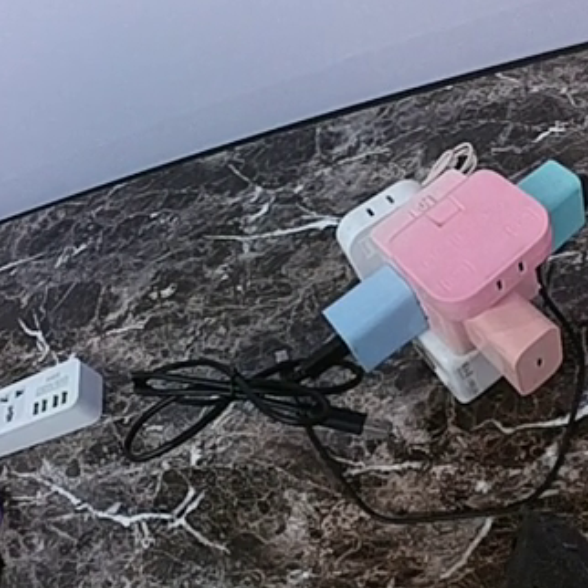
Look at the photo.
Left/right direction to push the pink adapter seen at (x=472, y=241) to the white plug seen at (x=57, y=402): left.
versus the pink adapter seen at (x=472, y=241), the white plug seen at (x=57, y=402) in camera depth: farther
